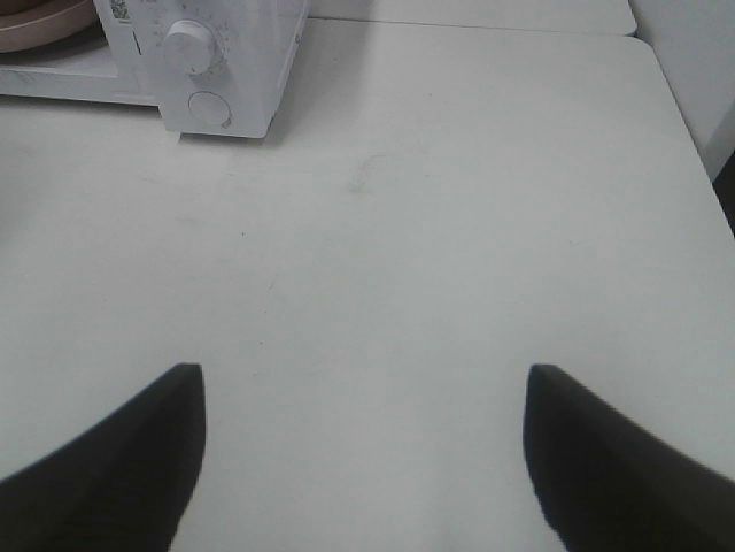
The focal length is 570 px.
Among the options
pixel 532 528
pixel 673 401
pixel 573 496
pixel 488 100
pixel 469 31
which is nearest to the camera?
pixel 573 496

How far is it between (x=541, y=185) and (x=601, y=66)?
0.22 m

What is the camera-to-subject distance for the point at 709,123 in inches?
21.28

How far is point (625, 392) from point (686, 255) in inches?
5.77

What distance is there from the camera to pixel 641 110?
588mm

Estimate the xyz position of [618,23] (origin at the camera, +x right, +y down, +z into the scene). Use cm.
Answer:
(30.3, -27.8, 69.9)

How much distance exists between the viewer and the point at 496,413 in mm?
370

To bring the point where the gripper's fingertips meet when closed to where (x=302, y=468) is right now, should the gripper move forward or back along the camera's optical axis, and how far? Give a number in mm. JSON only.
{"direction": "forward", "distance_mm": 224}

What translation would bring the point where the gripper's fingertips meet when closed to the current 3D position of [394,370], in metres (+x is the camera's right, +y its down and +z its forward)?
(0.018, 0.047, 0.268)

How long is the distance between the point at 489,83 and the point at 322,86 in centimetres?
17.9

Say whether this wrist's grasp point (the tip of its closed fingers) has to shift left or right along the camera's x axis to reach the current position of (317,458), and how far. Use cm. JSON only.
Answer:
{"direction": "left", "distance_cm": 3.0}

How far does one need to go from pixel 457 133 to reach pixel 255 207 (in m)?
0.21

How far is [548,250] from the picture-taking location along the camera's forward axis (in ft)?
1.52

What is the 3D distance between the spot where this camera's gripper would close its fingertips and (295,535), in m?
0.24

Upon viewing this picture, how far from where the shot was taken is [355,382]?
1.254 feet

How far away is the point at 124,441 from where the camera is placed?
84mm

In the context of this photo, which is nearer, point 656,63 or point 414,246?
point 414,246

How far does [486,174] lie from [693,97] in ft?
0.77

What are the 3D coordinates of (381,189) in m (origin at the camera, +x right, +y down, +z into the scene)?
(0.013, -0.057, 0.504)

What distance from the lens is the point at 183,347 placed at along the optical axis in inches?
15.67

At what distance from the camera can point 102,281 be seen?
0.43 m

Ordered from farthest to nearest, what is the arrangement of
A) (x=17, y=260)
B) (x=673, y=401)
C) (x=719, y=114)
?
(x=719, y=114)
(x=17, y=260)
(x=673, y=401)

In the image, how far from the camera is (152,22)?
0.44 meters

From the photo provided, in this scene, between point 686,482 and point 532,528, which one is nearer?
point 686,482

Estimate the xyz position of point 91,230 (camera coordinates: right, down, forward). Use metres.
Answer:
(-0.223, -0.019, 0.467)

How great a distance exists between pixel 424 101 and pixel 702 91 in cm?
26.4

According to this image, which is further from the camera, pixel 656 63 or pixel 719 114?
pixel 656 63
